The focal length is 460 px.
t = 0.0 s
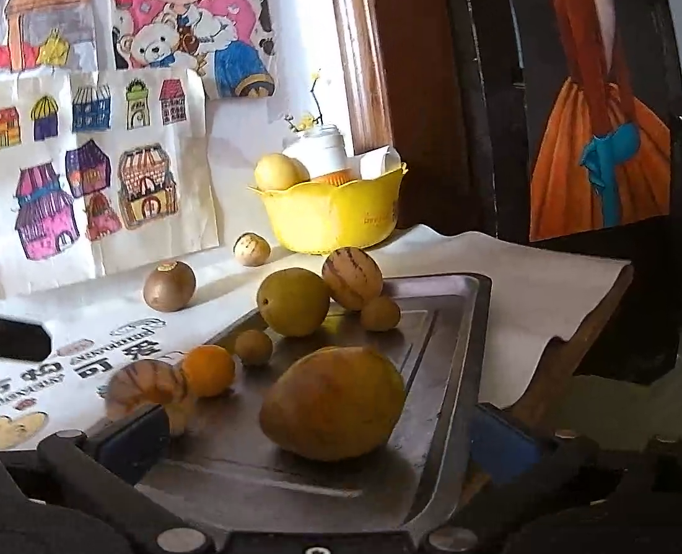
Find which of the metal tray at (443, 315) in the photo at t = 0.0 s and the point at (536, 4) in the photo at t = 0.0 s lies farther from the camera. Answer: point at (536, 4) in the photo at t = 0.0 s
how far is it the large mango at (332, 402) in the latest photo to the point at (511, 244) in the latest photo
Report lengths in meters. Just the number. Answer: 0.448
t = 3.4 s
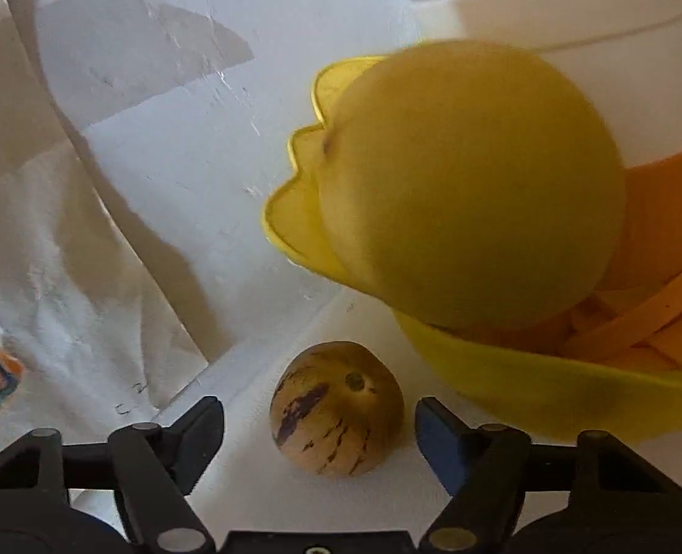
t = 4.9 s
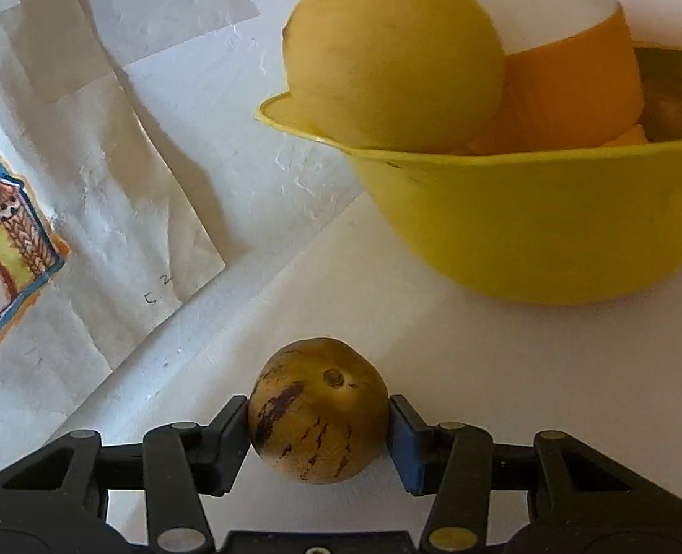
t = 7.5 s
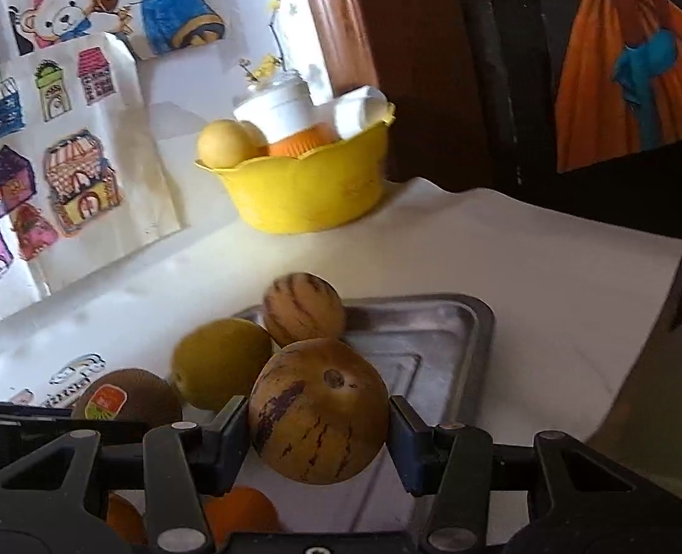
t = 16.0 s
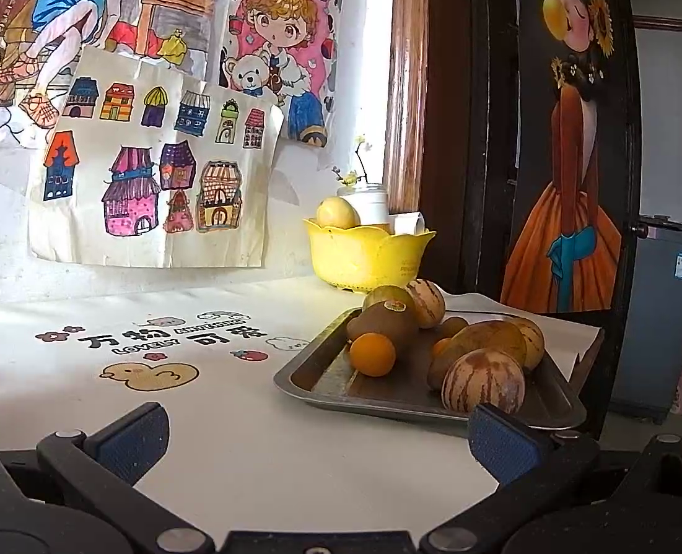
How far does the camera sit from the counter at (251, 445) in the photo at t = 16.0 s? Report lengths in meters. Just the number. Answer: 0.230
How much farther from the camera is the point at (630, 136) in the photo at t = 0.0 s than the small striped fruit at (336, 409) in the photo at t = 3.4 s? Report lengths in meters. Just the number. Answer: 0.809
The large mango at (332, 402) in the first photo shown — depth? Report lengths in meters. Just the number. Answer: 0.180
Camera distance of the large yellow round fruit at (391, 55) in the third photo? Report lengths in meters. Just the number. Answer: 0.094
